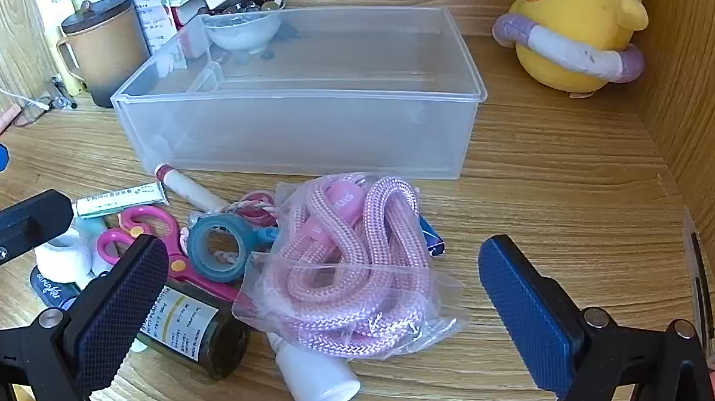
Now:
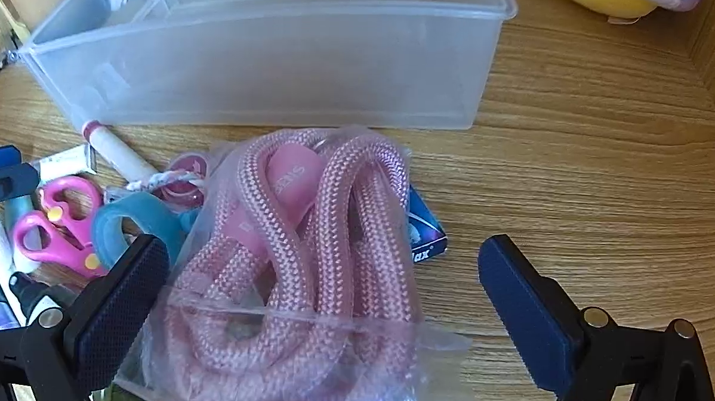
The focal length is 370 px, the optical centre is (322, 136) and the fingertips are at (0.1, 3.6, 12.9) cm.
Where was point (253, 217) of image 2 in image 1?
[323, 222]
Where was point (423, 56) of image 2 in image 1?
[421, 129]
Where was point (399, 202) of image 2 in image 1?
[416, 218]
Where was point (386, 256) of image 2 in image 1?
[410, 246]
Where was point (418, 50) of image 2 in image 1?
[417, 125]
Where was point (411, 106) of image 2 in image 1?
[413, 163]
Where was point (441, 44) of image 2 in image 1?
[434, 121]
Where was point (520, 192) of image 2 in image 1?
[494, 218]
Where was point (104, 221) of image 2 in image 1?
[199, 232]
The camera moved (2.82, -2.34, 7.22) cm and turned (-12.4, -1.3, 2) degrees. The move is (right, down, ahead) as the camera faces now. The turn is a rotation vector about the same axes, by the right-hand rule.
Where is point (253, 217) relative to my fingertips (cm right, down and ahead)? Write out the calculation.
In image 1: (323, 222)
Lens distortion: small
Without the rotation = (323, 222) rotated by (12.4, 1.3, -2) degrees = (333, 140)
Shift in x = 333 - 253 = 80 px
Pixels from centre = 333 - 322 = 11 px
Depth = (focal length * move right - pixels from centre * move ahead) / shift = (370 * 2.82 - 11 * 7.22) / 80 = (1043.4 - 79.42) / 80 = 963.98 / 80 = 12.0 cm
Right of the camera = (x - centre x) * depth / focal length = (253 - 322) * 12.0 / 370 = -2.2 cm
Down from the camera = (y - centre y) * depth / focal length = (217 - 136) * 12.0 / 370 = 2.6 cm
Offset = (right, down, depth) - fingertips = (-2.2, 2.6, 12.0) - (0.1, 3.6, 12.9) = (-2.3, -1.0, -0.9) cm
Between the fingers? maybe
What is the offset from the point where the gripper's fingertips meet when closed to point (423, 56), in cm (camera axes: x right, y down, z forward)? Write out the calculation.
In image 1: (421, 129)
Lens distortion: too large to triangulate
Depth by eye ~ 14.3 cm
Right of the camera ~ 4.1 cm
Down from the camera ~ -3.2 cm
Offset = (right, down, depth) - fingertips = (4.1, -3.2, 14.3) - (0.1, 3.6, 12.9) = (4.0, -6.8, 1.4) cm
Between the fingers? no
